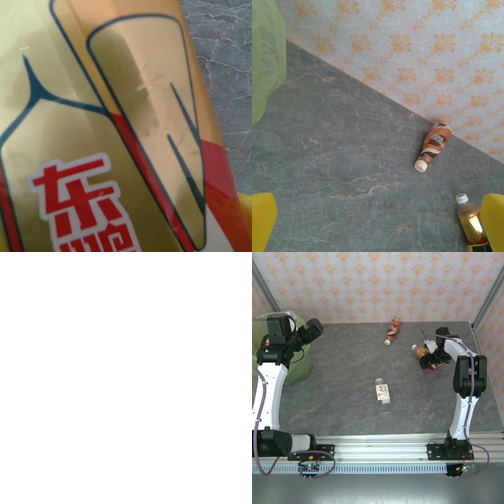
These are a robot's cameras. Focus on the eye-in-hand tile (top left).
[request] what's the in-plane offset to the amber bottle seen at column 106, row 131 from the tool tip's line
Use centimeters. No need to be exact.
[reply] left: 0 centimeters / up: 5 centimeters
